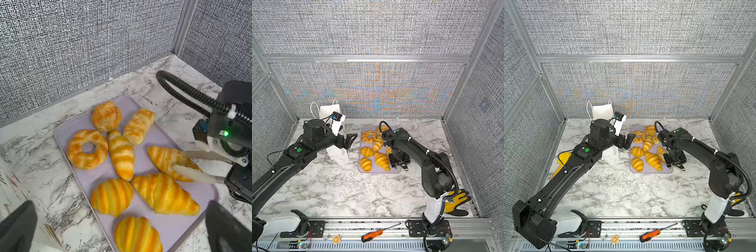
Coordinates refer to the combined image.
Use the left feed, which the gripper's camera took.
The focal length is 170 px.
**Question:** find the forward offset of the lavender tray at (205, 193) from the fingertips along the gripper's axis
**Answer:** 224 millimetres.

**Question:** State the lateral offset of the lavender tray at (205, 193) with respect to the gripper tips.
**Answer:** Right 210 millimetres.

